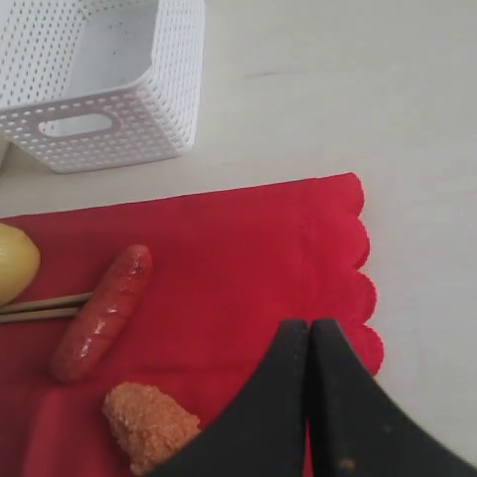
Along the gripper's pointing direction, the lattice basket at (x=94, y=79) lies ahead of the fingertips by 374 mm.
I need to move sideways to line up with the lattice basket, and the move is 192 mm to the left.
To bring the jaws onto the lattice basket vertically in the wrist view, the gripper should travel 36 mm up.
